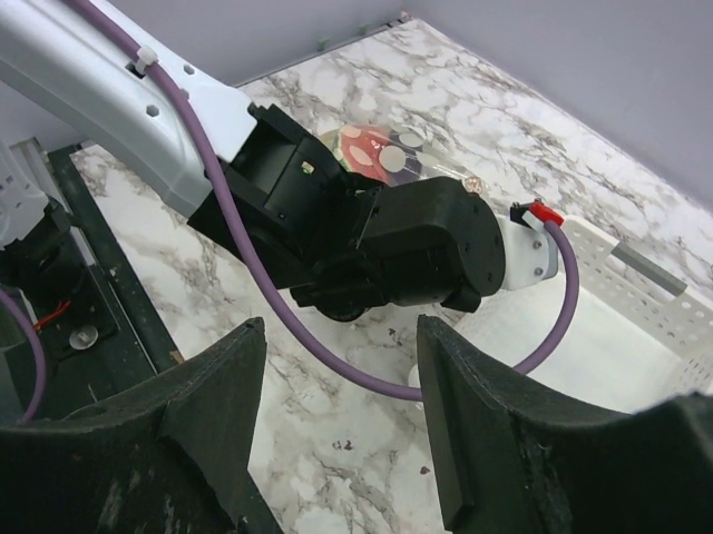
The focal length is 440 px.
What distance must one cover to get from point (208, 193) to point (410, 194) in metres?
0.106

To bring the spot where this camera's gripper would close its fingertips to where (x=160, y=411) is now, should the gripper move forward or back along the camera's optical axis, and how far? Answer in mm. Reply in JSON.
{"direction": "back", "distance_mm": 77}

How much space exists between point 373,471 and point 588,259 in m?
0.345

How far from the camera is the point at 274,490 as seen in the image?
418 millimetres

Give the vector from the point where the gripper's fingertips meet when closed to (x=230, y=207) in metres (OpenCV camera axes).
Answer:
(-0.058, -0.050, 0.065)

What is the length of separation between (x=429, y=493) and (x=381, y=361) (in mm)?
141

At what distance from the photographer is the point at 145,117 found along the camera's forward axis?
20.4cm

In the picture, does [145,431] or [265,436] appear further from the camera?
[265,436]

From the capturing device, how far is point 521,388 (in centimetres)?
8.3

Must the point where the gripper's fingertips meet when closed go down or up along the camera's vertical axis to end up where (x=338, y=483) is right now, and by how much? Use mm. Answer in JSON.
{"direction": "down", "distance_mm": 188}

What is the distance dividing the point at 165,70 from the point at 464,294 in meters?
0.187

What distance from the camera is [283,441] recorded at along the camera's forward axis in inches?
17.42

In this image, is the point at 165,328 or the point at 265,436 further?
the point at 165,328

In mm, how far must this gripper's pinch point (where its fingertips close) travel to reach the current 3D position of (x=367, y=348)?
356

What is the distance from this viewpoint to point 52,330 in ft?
1.607

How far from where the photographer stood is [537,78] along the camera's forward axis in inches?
30.13

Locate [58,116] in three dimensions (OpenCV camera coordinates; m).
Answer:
(-0.154, -0.079, 0.220)

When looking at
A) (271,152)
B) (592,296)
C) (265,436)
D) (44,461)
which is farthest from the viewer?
(592,296)

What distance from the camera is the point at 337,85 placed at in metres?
0.761

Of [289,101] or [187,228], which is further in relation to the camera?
[289,101]

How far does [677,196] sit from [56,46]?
0.759 m

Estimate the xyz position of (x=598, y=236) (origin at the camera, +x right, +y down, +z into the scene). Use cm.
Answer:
(27.0, -3.8, 49.0)

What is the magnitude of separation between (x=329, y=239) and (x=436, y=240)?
0.068 metres

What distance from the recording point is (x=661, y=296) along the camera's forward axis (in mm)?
477

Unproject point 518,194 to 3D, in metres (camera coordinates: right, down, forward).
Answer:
(0.231, -0.111, 0.635)

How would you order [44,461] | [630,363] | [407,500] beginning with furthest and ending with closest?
[630,363], [407,500], [44,461]

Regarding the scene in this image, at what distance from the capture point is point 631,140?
0.686 metres
